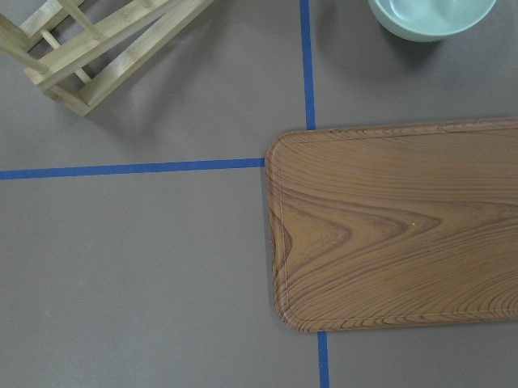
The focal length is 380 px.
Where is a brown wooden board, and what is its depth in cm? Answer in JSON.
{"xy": [394, 218], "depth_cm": 40.9}
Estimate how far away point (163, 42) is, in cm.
42.7
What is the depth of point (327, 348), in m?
0.413
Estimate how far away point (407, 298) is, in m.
0.407
